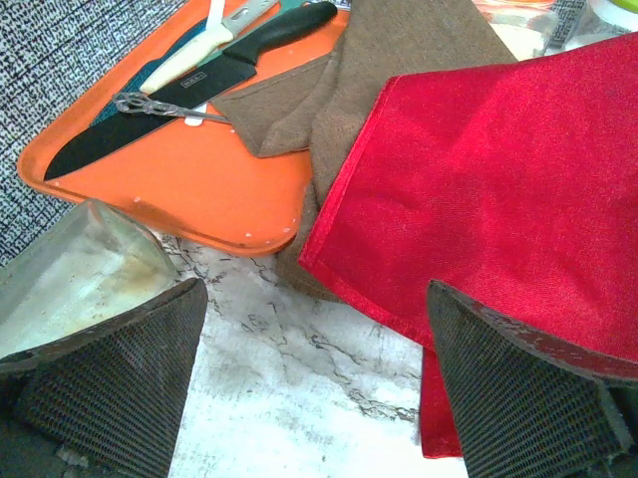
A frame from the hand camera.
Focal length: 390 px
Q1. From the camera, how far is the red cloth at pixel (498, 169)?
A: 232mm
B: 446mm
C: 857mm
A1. A

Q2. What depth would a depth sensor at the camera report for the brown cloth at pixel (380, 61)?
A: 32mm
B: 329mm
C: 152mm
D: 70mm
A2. B

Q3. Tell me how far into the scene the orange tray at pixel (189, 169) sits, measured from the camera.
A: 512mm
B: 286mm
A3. B

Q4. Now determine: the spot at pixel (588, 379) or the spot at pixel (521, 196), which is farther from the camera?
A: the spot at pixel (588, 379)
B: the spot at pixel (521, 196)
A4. B

